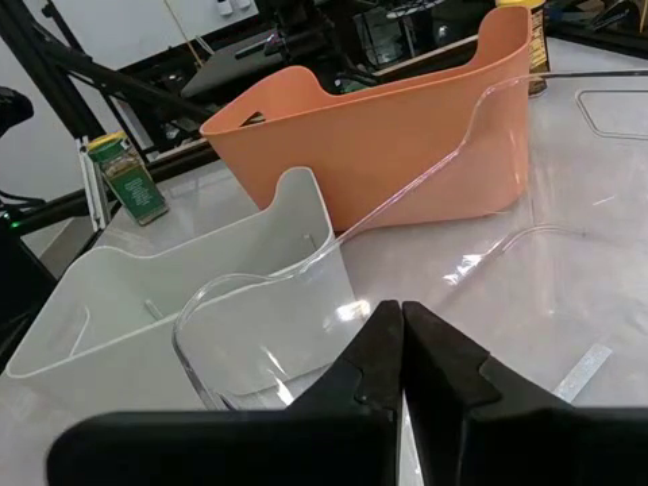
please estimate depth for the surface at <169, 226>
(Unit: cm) The depth is 58.3 centimetres.
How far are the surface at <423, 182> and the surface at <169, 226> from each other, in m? Best guess: 0.372 metres.
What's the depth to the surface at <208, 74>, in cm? It's 124.8 centimetres away.
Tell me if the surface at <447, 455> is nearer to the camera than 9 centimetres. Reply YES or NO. YES
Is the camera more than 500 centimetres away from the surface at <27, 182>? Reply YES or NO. NO
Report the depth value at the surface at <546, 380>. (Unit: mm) The surface at <546, 380> sits about 214 millimetres away.
